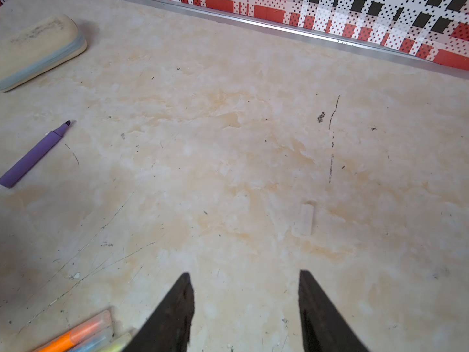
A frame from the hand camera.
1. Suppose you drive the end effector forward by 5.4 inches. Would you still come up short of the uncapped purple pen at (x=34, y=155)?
yes
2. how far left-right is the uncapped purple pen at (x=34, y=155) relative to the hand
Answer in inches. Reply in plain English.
Approximately 12.4 inches to the left.
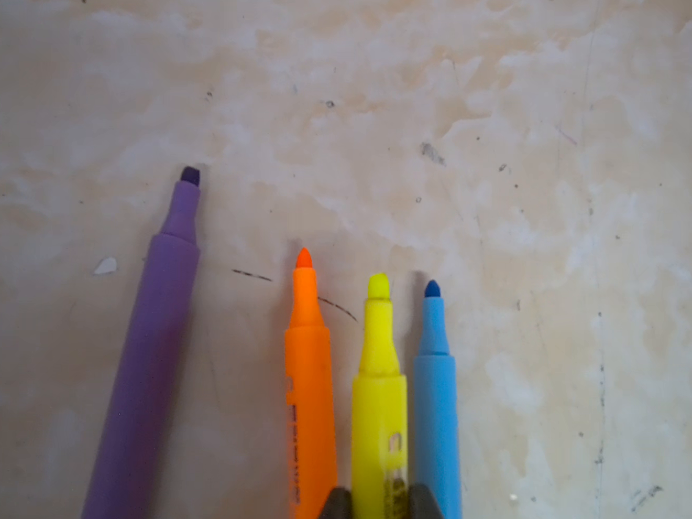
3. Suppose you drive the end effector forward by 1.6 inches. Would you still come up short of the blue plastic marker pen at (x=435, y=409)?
no
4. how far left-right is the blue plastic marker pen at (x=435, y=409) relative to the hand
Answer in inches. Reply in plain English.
Approximately 0.8 inches to the right.
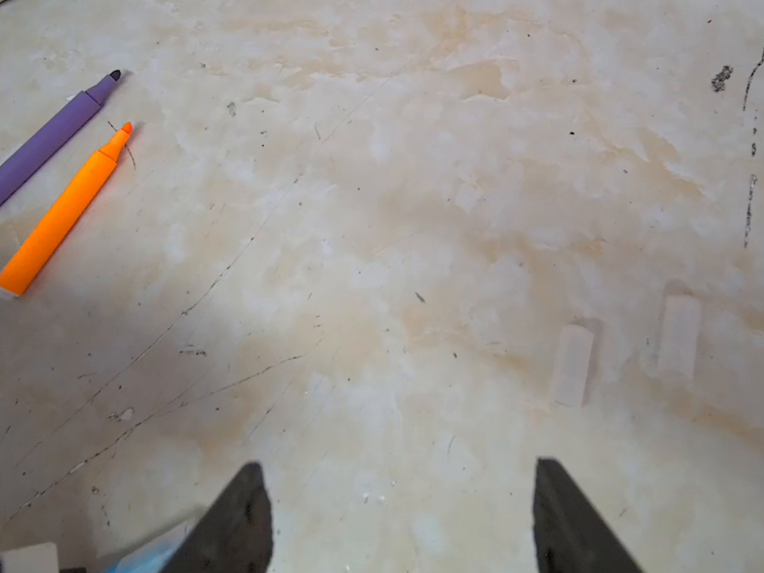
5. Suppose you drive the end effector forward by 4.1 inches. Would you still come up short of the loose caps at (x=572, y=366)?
yes
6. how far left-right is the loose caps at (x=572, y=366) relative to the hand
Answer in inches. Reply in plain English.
Approximately 3.4 inches to the right.
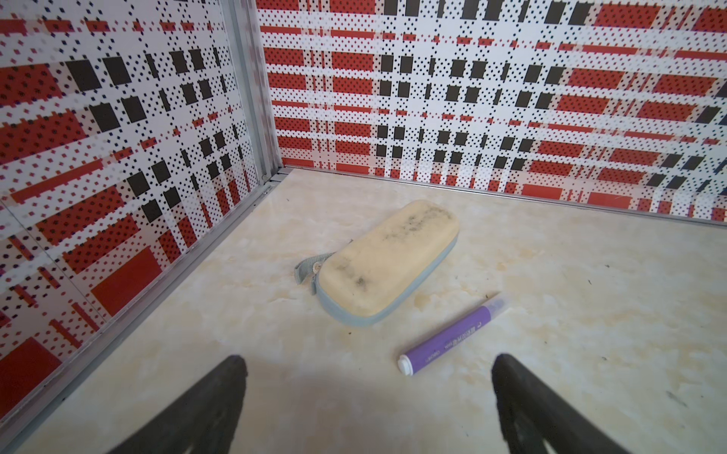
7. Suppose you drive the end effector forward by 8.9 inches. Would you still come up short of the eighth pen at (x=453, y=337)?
no
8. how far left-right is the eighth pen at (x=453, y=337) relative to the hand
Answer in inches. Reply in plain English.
Approximately 2.9 inches to the right.
